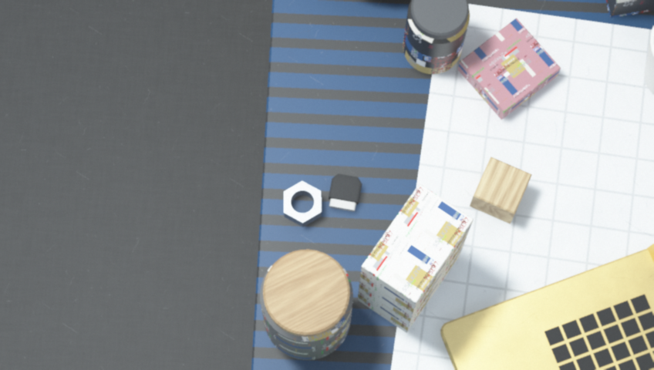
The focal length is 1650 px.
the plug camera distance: 1.7 metres.
